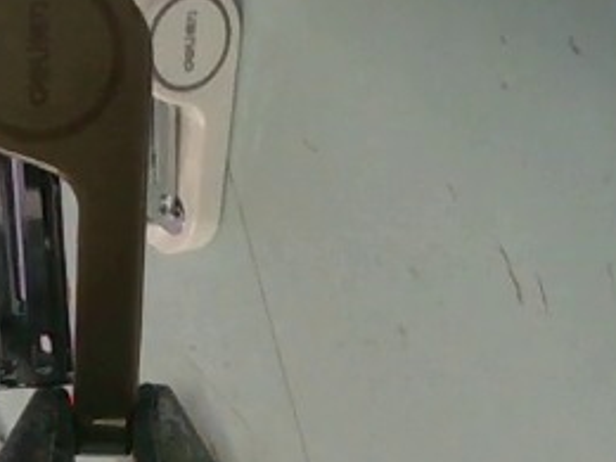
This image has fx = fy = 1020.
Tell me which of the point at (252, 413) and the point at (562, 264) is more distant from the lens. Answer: The point at (252, 413).
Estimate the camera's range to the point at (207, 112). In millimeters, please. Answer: ~225 mm.
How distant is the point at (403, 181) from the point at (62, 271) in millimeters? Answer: ~80 mm.
